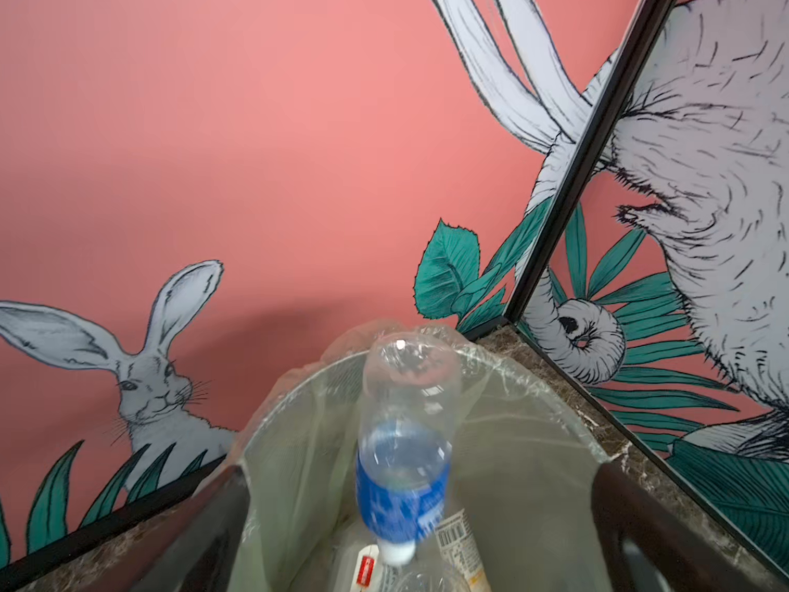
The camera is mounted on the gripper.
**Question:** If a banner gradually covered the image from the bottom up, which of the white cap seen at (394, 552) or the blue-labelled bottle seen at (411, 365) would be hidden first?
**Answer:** the white cap

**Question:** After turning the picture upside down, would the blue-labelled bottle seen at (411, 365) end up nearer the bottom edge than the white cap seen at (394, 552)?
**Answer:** yes

